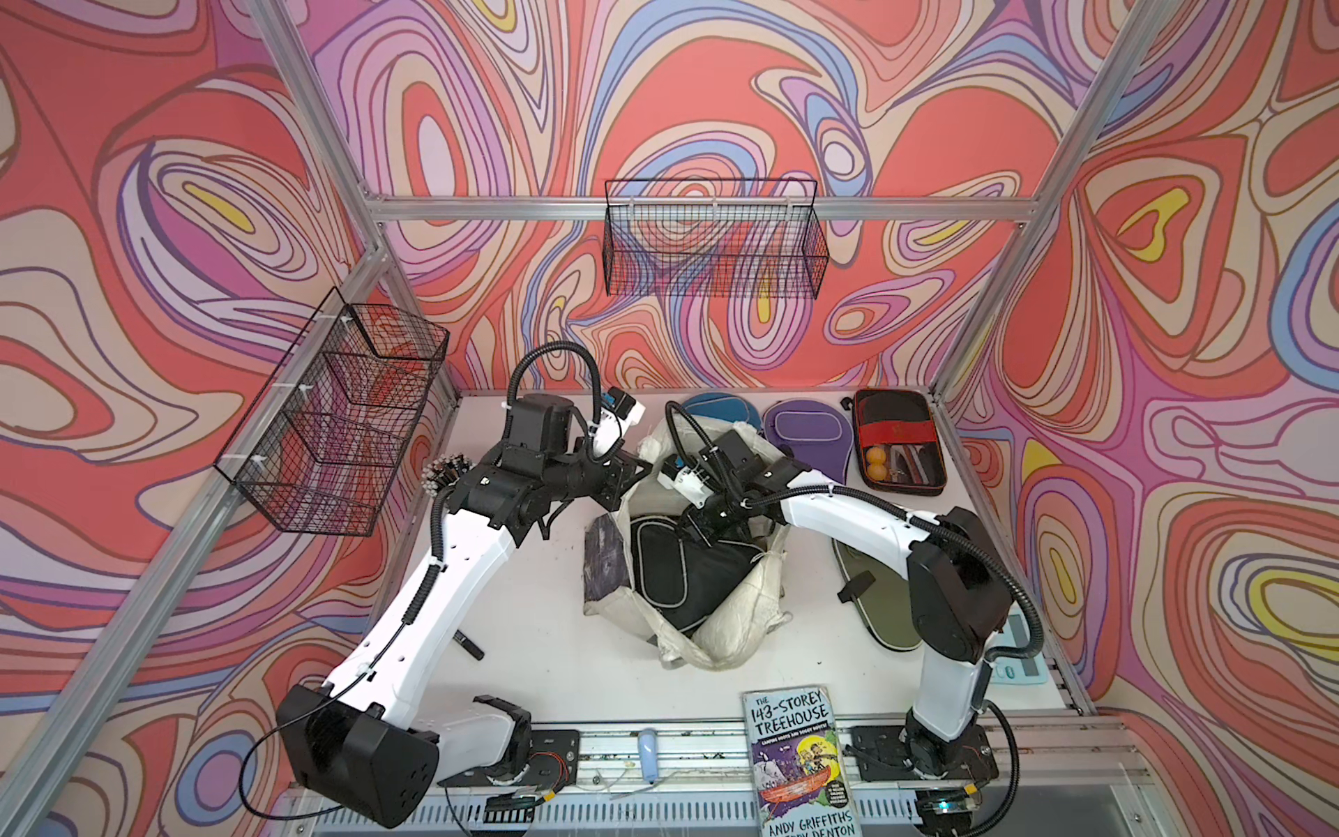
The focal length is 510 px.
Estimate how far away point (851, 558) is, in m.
0.938
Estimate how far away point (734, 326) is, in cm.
113.6
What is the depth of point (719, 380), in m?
1.254
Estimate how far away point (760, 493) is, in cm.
66.0
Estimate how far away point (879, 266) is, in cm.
102.8
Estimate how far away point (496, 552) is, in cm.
48.8
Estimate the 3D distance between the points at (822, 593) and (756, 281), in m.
0.621
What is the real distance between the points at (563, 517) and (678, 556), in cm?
25.8
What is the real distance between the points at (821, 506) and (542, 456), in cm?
32.3
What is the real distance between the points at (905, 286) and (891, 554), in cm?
72.8
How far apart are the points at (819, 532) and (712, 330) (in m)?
0.647
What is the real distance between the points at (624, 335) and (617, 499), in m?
0.594
